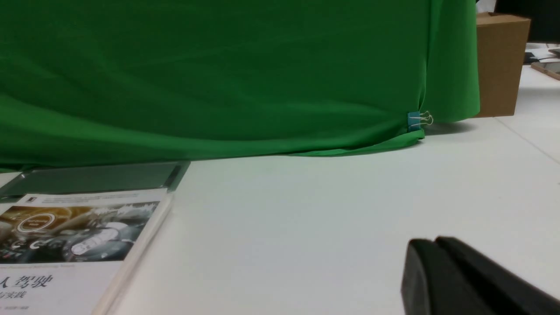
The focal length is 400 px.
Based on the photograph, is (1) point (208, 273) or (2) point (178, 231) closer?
(1) point (208, 273)

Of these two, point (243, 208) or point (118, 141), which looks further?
point (118, 141)

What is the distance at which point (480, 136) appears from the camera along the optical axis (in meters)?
0.629

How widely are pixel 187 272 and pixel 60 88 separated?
42.3 cm

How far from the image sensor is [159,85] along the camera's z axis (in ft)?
2.048

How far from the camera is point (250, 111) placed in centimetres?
62.9

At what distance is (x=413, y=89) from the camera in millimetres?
598

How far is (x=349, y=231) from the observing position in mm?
436

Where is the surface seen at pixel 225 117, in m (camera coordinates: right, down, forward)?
(-0.102, -0.076, 0.639)

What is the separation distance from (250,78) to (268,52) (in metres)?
0.049

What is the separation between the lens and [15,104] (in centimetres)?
65.5

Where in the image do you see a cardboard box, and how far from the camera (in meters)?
[499, 61], 0.652 meters

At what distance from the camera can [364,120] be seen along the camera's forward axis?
0.622m

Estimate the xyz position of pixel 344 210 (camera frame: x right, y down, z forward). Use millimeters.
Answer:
(67, 55, 476)

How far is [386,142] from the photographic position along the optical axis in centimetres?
61.7

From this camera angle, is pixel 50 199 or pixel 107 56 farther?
pixel 107 56

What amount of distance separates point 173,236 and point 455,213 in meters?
0.322

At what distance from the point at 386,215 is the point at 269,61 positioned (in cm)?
28.8
